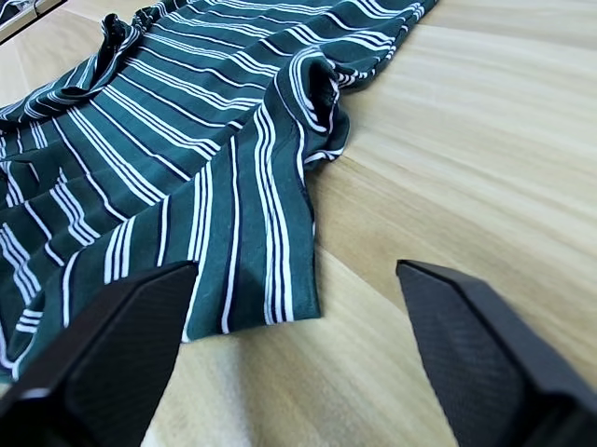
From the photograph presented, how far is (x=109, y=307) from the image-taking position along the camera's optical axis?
63mm

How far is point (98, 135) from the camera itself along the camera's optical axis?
223mm

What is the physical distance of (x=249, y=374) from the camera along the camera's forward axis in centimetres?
10.1

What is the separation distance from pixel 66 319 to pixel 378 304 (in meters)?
0.125

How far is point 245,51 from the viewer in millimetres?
206

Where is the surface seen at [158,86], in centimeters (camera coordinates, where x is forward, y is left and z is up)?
(23.8, 11.8, 13.0)

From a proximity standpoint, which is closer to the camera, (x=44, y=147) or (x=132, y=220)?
(x=132, y=220)

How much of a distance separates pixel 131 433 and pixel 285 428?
0.045 m

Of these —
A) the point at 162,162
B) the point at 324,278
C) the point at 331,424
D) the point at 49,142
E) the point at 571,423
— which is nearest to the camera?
the point at 571,423

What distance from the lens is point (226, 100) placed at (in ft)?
0.620

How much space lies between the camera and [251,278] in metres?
0.111

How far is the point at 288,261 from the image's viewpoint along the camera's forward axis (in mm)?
111

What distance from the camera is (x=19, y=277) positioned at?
0.474 ft

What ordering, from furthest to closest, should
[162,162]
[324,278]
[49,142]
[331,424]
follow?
[49,142] → [162,162] → [324,278] → [331,424]

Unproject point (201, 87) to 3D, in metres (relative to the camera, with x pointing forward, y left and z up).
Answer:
(0.210, 0.072, 0.114)

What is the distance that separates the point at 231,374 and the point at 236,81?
18.5 centimetres

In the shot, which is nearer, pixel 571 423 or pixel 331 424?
pixel 571 423

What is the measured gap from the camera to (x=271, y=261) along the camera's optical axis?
4.41 inches

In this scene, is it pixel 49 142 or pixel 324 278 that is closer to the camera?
pixel 324 278

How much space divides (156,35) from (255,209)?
0.303 m

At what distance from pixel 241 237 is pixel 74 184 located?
0.448 feet

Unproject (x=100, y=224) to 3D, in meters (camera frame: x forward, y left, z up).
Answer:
(0.155, 0.108, 0.009)

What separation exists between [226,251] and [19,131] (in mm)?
315
